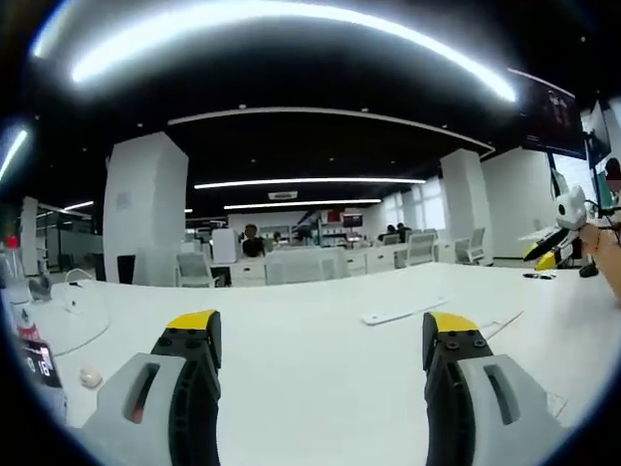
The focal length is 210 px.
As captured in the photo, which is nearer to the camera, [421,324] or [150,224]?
[421,324]

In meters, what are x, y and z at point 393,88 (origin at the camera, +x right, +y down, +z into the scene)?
(1.046, -1.855, 2.063)

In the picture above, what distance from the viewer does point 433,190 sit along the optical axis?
4676mm

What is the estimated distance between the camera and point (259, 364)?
319mm

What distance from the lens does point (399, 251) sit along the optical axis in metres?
2.852

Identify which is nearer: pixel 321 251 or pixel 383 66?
pixel 321 251

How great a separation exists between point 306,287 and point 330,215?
3741mm

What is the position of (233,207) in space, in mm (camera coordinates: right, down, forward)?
(-1883, -614, 4863)

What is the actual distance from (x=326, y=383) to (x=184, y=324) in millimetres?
263

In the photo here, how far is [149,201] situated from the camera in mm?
2123

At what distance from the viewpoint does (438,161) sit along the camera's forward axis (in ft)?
13.147

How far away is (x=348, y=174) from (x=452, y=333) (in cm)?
489.5

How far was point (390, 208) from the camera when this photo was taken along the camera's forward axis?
16.747ft

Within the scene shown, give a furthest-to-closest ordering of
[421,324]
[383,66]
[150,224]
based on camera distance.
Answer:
[150,224] → [383,66] → [421,324]

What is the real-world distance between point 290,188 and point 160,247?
10.850 feet

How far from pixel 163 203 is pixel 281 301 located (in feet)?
8.588

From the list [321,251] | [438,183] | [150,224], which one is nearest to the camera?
[321,251]

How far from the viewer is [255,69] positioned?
5.760ft

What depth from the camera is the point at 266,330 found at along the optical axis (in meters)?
0.498

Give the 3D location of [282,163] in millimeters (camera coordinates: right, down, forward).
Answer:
(-584, -1407, 4102)

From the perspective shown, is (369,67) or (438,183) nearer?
(369,67)

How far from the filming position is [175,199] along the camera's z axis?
9.131ft

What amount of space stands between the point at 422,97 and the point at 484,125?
152.0 centimetres
